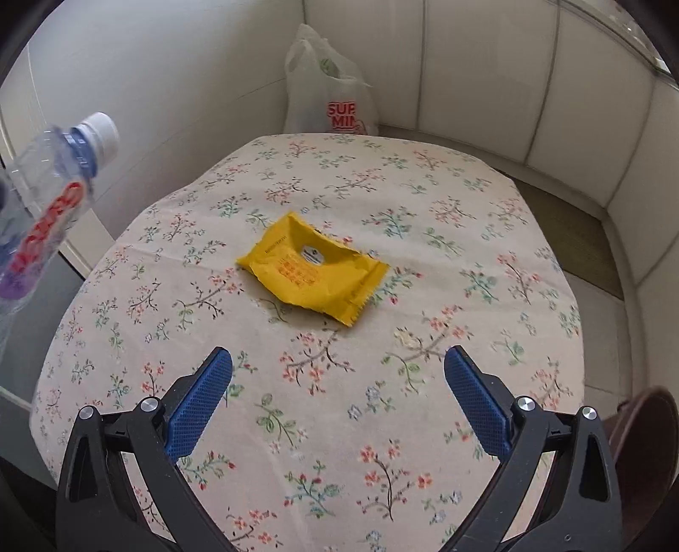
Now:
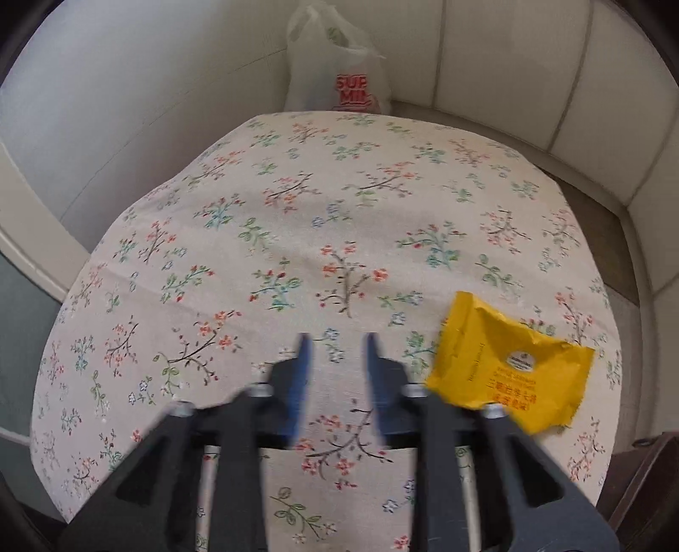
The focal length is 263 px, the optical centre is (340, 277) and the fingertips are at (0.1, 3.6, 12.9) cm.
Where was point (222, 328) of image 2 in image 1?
[230, 279]
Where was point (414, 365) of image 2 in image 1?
[372, 299]
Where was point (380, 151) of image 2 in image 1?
[356, 161]
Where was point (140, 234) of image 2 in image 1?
[164, 223]
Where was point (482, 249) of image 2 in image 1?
[430, 224]
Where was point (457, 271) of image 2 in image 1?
[407, 238]
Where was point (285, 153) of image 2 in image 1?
[282, 164]
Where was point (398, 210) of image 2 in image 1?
[365, 201]
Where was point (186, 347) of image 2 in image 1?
[200, 294]
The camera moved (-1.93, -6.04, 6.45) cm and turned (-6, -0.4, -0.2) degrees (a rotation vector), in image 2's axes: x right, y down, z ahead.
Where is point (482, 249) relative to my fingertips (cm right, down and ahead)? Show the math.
In image 1: (430, 224)
Lens distortion: noticeable, but triangulation still works here
Corrected for the turn = (430, 224) rotated by (6, 0.4, 0.2) degrees = (435, 195)
Disparity in y = 195 - 249 = -54 px
Pixels from centre = 195 - 277 = -82 px
Depth = (focal length · move down - pixels from centre · move ahead) / disparity = (263 · (-6.04) - (-82) · 6.45) / (-54) = (-1588.52 - (-528.9)) / (-54) = -1059.62 / (-54) = 19.6 cm
Right of the camera ≈ 12.0 cm
Down from the camera ≈ -2.3 cm
Offset = (right, down, depth) - fingertips = (12.0, -2.3, 19.6) - (0.1, 3.6, 12.9) = (11.9, -5.9, 6.7) cm
If I closed now, would that point be between the fingertips? no
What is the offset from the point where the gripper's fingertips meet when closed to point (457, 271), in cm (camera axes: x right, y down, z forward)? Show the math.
In image 1: (407, 238)
Lens distortion: small
Corrected for the turn = (407, 238) rotated by (6, 0.4, 0.2) degrees = (411, 209)
Disparity in y = 209 - 271 = -62 px
Pixels from centre = 209 - 277 = -68 px
Depth = (focal length · move down - pixels from centre · move ahead) / disparity = (263 · (-6.04) - (-68) · 6.45) / (-62) = (-1588.52 - (-438.6)) / (-62) = -1149.92 / (-62) = 18.5 cm
Right of the camera ≈ 8.9 cm
Down from the camera ≈ -0.5 cm
Offset = (right, down, depth) - fingertips = (8.9, -0.5, 18.5) - (0.1, 3.6, 12.9) = (8.8, -4.1, 5.6) cm
If I closed now, would that point be between the fingertips? no
